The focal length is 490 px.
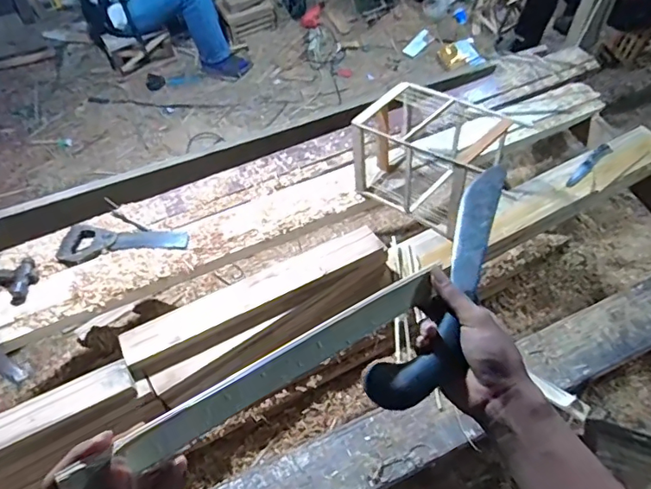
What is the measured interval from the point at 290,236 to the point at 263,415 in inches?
18.69

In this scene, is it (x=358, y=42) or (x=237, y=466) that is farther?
(x=358, y=42)

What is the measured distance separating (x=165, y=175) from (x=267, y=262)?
472 mm

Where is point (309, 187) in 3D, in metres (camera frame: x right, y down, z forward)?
(-0.044, -0.155, 1.352)

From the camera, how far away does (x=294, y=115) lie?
2.389m

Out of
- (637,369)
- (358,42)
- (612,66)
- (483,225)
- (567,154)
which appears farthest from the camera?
(358,42)

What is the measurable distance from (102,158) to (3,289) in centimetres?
117.7

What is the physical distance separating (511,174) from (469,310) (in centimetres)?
172.6

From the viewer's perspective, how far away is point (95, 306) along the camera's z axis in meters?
1.156

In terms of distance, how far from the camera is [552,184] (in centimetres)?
133.3

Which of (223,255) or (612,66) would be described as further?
(612,66)

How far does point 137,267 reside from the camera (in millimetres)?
1194

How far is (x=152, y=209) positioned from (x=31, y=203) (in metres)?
0.406

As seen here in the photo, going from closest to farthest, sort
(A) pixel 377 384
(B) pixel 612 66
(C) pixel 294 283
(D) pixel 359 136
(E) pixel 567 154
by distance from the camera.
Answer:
(A) pixel 377 384 → (C) pixel 294 283 → (D) pixel 359 136 → (E) pixel 567 154 → (B) pixel 612 66

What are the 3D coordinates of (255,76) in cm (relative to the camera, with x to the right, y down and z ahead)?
(-36.2, -87.4, 256.1)

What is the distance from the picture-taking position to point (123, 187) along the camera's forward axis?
153.9 centimetres

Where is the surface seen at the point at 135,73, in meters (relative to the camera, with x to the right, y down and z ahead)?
(-1.014, -0.912, 2.633)

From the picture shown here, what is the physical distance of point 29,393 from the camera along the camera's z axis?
1.574 m

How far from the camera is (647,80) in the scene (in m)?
2.376

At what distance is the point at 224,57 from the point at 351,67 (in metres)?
0.687

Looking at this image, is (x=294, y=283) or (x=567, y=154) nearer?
(x=294, y=283)

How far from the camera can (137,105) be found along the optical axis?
243.8 centimetres

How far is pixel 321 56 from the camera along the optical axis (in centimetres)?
264.2
